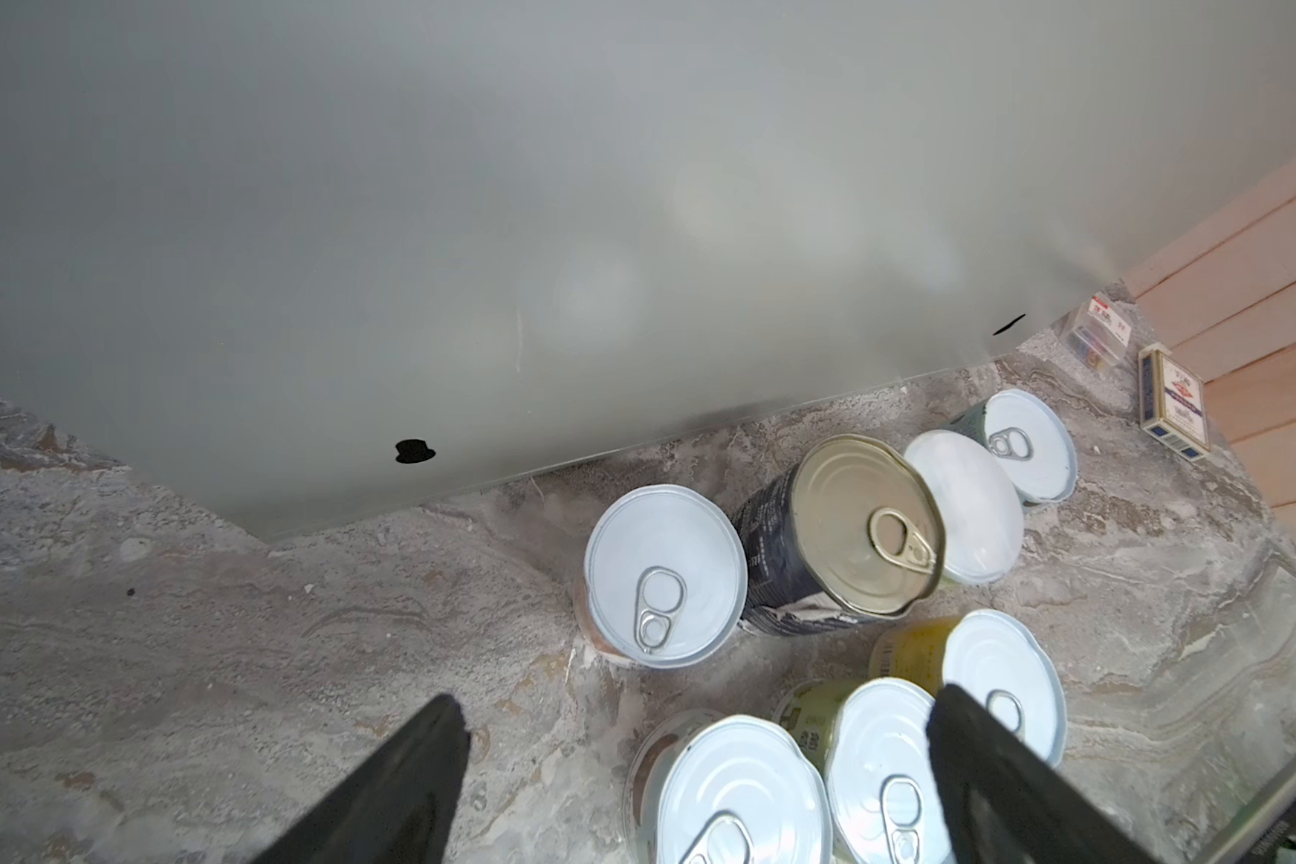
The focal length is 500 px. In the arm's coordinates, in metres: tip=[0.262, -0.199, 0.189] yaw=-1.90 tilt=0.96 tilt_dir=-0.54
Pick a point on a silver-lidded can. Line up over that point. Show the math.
Silver-lidded can: at (841, 527)
Where the gripper would land: (587, 711)
Error right in the picture ≈ 0.087 m
Error up in the picture ≈ 0.062 m
Picture right, in the arm's axes = (cos(yaw), sin(yaw)) = (cos(-1.90), sin(-1.90)) = (-0.323, -0.946)
Picture up, in the arm's axes = (-sin(yaw), cos(yaw)) = (0.946, -0.323)
Move = error right × picture right + error up × picture up = 0.087 × (-0.323, -0.946) + 0.062 × (0.946, -0.323) = (0.031, -0.102) m
Target = tip + move = (0.262, -0.199) + (0.031, -0.102) = (0.293, -0.301) m
Length of the move = √(0.031² + (-0.102)²) = 0.107 m
Lined up before moving (within 0.02 m)? 0.107 ≥ 0.02, so no
